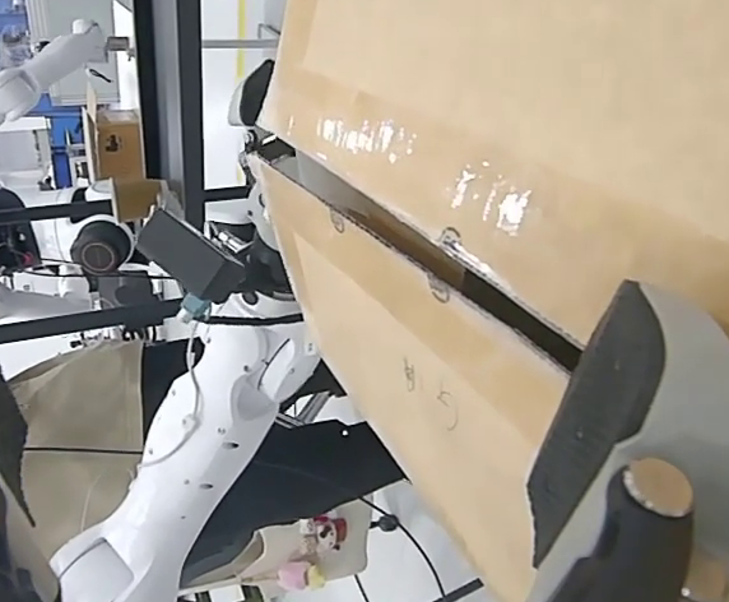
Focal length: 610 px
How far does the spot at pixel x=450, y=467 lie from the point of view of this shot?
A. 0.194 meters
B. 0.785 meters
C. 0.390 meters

A

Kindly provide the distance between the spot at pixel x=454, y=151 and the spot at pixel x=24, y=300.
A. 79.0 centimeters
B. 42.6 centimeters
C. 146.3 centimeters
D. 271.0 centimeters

C

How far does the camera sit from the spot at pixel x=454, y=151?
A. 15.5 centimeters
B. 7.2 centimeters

A

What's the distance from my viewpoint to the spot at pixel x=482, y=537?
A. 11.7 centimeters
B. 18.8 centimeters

B

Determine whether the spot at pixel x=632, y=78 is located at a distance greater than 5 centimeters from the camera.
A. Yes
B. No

A

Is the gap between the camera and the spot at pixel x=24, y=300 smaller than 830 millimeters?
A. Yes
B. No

B

